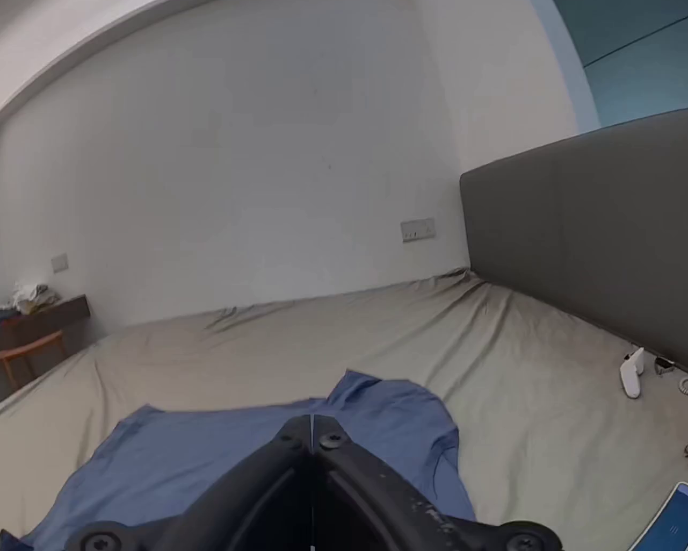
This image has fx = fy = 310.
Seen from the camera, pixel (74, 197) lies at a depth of 1.4 m.
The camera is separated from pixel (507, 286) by 1.2 m.
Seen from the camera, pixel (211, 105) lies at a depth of 1.4 m.
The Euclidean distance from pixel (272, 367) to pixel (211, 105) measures 1.4 m.
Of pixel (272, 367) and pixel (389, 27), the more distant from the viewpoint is pixel (389, 27).
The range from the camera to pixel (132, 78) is 1.3 m.
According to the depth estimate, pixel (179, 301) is 1.5 m from the camera.
